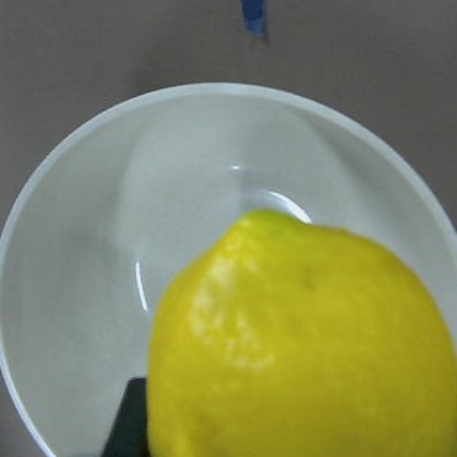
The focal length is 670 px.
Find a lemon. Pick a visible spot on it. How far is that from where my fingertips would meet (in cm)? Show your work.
Where the fingertips would meet: pixel (296, 408), depth ≈ 16.0 cm
Lemon: pixel (306, 386), depth ≈ 11.4 cm
Ahead = object depth − fingertip depth = 11.4 − 16.0 = -4.6 cm
Right of the fingertips ≈ -0.2 cm
Down from the fingertips ≈ -2.0 cm
Straight-line distance = √(ahead² + right² + down²) = √((-4.6)² + (-0.2)² + (-2.0)²) = 5.0 cm
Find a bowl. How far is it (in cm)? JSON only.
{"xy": [142, 187], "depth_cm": 26.6}
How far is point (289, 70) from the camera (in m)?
0.263
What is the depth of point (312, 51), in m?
0.260
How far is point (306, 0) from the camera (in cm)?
25.8
